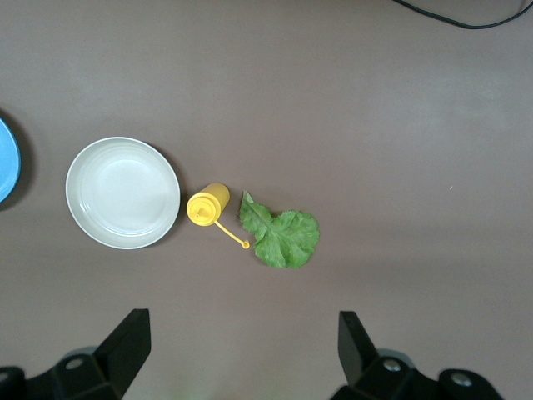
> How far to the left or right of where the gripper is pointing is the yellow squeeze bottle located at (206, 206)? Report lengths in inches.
Left: 2.8 in
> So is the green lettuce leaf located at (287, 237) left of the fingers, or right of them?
Right
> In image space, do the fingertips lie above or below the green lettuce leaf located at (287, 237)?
Below
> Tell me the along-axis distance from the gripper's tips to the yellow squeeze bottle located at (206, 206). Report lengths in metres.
0.275 m
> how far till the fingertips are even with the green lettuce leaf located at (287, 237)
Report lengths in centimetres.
41.5 cm
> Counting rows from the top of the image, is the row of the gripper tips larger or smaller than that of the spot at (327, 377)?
Smaller
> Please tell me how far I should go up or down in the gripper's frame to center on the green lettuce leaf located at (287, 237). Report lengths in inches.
Down: 2.1 in
